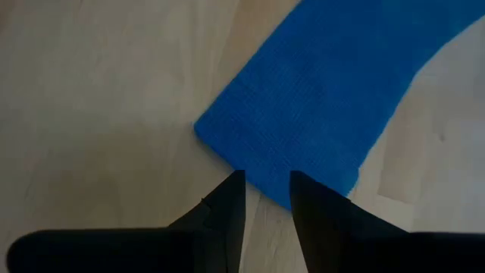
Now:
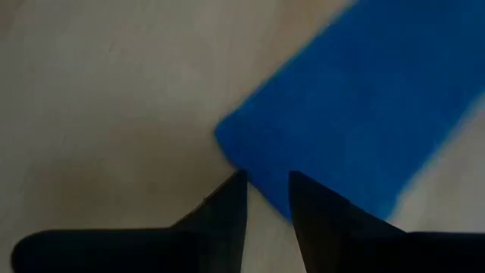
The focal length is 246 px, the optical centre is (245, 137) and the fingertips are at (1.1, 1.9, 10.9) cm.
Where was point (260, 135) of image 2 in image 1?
[233, 127]
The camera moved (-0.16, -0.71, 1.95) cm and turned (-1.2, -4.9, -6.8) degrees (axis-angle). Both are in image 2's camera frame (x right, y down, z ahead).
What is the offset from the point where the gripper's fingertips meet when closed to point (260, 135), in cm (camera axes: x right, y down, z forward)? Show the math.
Match in image 1: (233, 127)
Lens distortion: small
Without the rotation = (233, 127) rotated by (1.2, 4.9, 6.8) degrees = (256, 122)
Disparity in y = 122 − 135 = -13 px
Pixels from centre = 122 − 137 = -15 px
Depth = (focal length × move down − pixels from centre × move ahead) / disparity = (246 × (-0.71) − (-15) × 1.95) / (-13) = (-174.66 − (-29.25)) / (-13) = -145.41 / (-13) = 11.2 cm
Right of the camera = (x − centre x) × depth / focal length = (260 − 245) × 11.2 / 246 = 0.7 cm
Down from the camera = (y − centre y) × depth / focal length = (135 − 137) × 11.2 / 246 = -0.1 cm
Offset = (right, down, depth) − fingertips = (0.7, -0.1, 11.2) − (1.1, 1.9, 10.9) = (-0.4, -2.0, 0.3) cm
Would closing now pinch that exact spot? maybe
